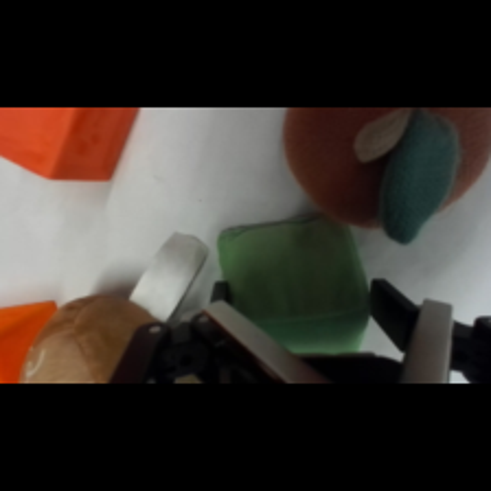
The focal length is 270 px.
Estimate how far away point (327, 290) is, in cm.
14.1
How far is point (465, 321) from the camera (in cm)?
18.0
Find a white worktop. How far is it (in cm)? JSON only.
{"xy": [202, 180], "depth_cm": 16.5}
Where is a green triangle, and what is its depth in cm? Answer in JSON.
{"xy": [294, 283], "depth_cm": 14.1}
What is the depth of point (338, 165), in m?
0.11
